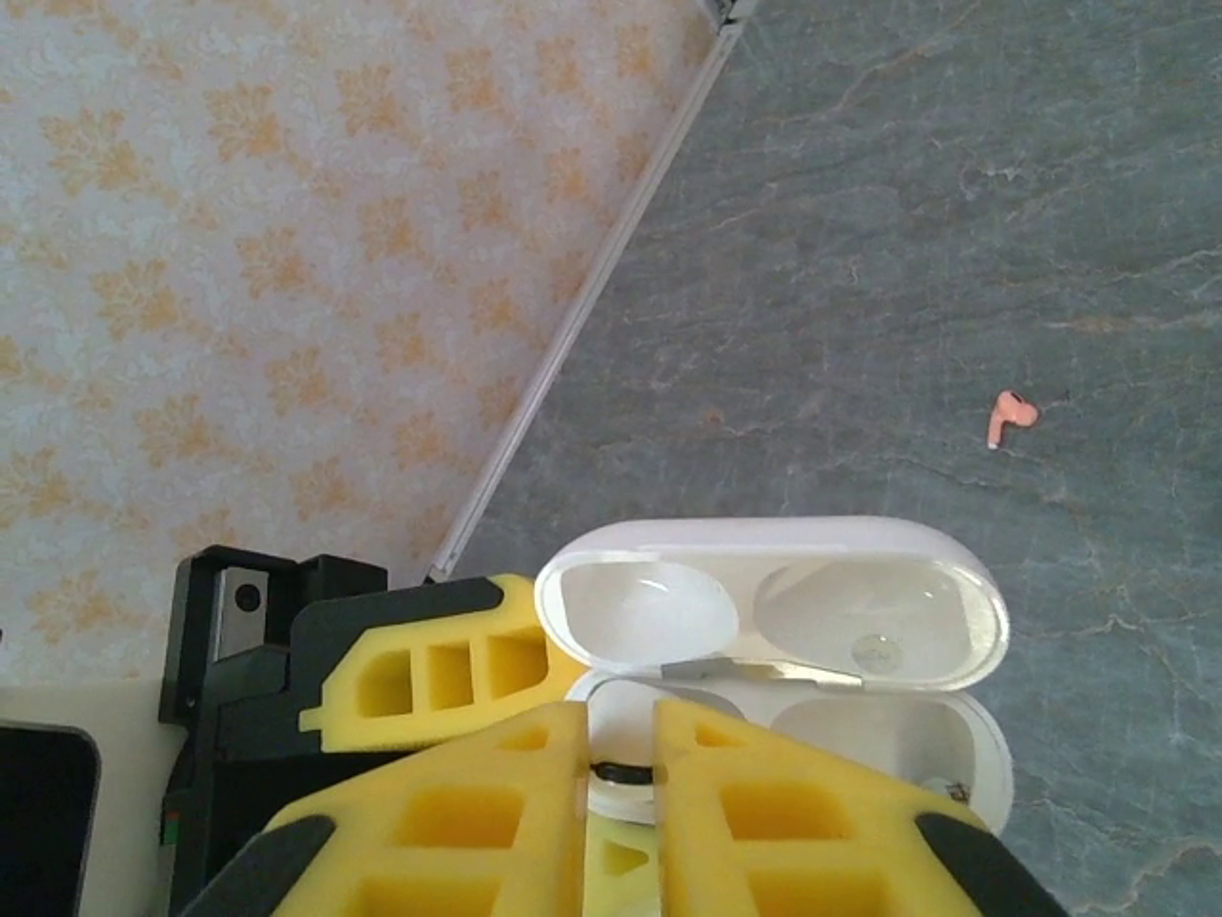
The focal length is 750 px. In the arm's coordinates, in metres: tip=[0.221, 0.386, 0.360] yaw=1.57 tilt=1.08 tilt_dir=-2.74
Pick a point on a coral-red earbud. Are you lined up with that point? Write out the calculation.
Coral-red earbud: at (1009, 409)
Going straight down, the gripper lands at: (1060, 819)
Error right in the image ~ 0.027 m, ignoring height (the point only appears left of the landing spot because of the viewpoint)
Error up in the image ~ 0.201 m
Image right, in the arm's axes = (cos(yaw), sin(yaw)) = (cos(1.57), sin(1.57)) = (0.001, 1.000)
Image up, in the arm's axes = (-sin(yaw), cos(yaw)) = (-1.000, 0.001)
Move = error right * image right + error up * image up = 0.027 * (0.001, 1.000) + 0.201 * (-1.000, 0.001) = (-0.201, 0.027) m
Target = tip + move = (0.221, 0.386) + (-0.201, 0.027) = (0.020, 0.413) m
Length of the move = sqrt((-0.201)**2 + 0.027**2) = 0.203 m
Lined up (within 0.02 m)? 0.203 >= 0.02, so no
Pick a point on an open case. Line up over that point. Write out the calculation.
Open case: at (886, 738)
Going straight down, the gripper lands at: (1060, 819)
Error right in the image ~ 0.025 m, ignoring height (the point only appears left of the landing spot because of the viewpoint)
Error up in the image ~ 0.000 m
Image right, in the arm's axes = (cos(yaw), sin(yaw)) = (cos(1.57), sin(1.57)) = (0.001, 1.000)
Image up, in the arm's axes = (-sin(yaw), cos(yaw)) = (-1.000, 0.001)
Move = error right * image right + error up * image up = 0.025 * (0.001, 1.000) + 0.000 * (-1.000, 0.001) = (0.000, 0.025) m
Target = tip + move = (0.221, 0.386) + (0.000, 0.025) = (0.221, 0.411) m
Length of the move = sqrt(0.000**2 + 0.025**2) = 0.025 m
Lined up before the move (within 0.02 m)? 0.025 >= 0.02, so no
